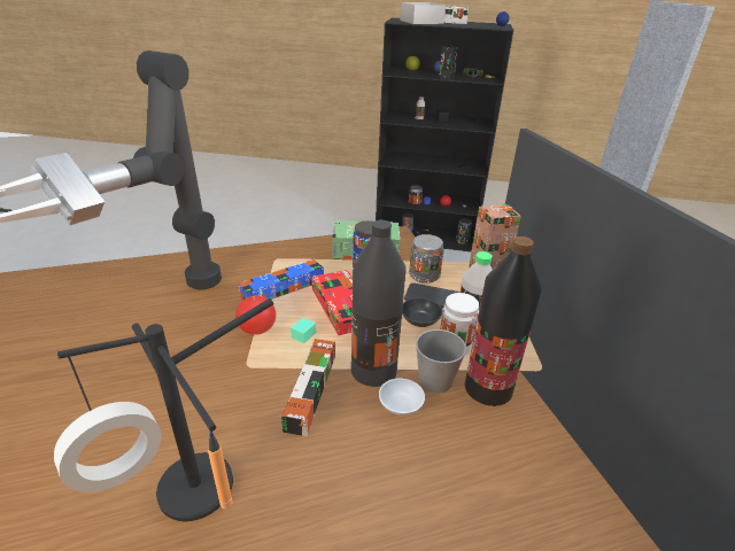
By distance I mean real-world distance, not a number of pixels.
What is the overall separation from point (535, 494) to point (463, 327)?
0.31 meters

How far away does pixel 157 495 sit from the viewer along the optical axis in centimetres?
69.3

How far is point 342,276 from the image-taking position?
113.4 cm

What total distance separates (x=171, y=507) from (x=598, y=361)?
99.9 centimetres

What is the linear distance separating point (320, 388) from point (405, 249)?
564 mm

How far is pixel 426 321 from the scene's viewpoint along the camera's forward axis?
1.05m

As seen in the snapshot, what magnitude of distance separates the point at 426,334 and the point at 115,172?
0.61 metres

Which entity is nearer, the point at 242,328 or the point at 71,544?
the point at 71,544

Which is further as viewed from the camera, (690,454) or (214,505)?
(690,454)

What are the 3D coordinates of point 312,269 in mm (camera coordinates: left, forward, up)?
(128, 1148, 15)

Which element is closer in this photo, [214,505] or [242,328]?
[214,505]

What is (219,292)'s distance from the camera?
1.13 metres

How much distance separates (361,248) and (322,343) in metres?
0.31

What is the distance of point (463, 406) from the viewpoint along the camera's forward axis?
0.86 meters

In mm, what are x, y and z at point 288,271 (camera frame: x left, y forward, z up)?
(183, 1137, 9)

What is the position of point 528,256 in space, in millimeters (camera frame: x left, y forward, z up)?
(-243, 735, 29)

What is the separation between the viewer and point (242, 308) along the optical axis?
0.97 meters

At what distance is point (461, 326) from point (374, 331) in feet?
0.63

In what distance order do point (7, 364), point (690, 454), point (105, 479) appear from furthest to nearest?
point (690, 454), point (7, 364), point (105, 479)

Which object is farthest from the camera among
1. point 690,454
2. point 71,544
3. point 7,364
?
point 690,454

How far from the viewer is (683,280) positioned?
3.105 feet

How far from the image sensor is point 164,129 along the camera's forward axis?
0.89 metres

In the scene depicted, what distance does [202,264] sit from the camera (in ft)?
3.66
